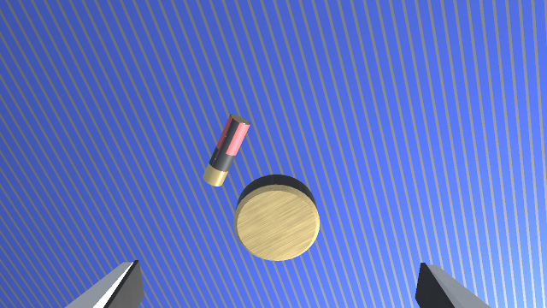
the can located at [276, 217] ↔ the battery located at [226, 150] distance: 3 inches
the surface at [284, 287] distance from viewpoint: 15 inches
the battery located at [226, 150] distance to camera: 12 inches
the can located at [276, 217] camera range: 12 inches
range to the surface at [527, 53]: 12 inches
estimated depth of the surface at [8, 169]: 13 inches
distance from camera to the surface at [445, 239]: 14 inches
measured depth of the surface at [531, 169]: 13 inches
